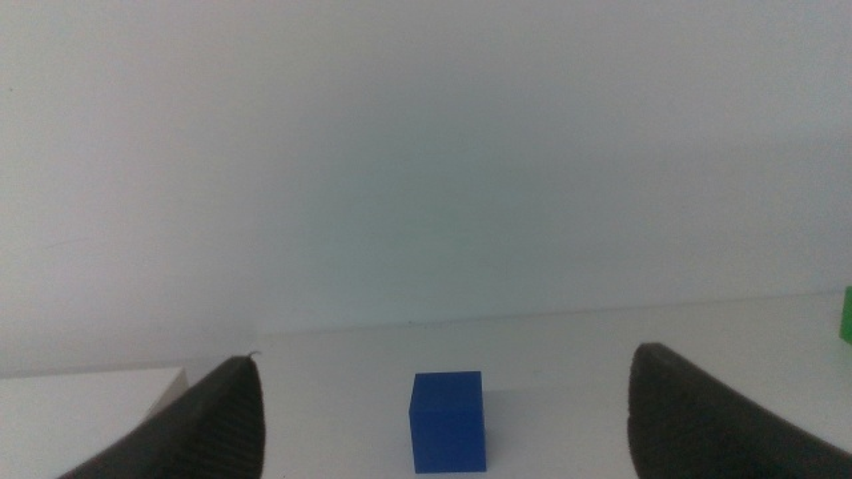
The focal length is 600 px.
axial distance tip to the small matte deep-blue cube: 24.1 centimeters.
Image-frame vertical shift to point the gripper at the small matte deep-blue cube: Down.
